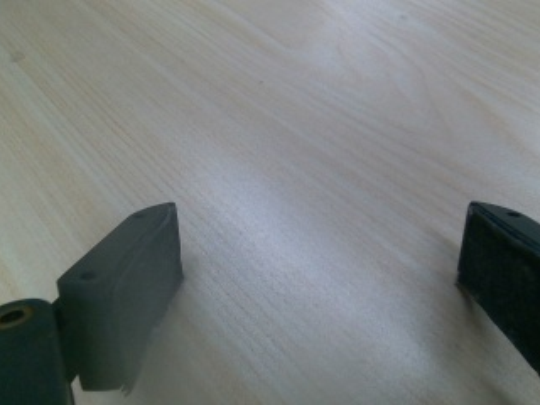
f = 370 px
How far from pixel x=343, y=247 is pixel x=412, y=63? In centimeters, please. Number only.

8

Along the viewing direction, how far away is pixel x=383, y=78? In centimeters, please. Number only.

14

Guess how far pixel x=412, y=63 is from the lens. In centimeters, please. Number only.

14

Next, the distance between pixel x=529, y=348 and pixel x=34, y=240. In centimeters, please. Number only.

13

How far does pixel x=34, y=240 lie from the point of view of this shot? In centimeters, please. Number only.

11

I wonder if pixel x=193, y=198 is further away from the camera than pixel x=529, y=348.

yes

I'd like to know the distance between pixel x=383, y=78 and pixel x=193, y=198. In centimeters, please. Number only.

9

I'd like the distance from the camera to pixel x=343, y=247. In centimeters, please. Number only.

11

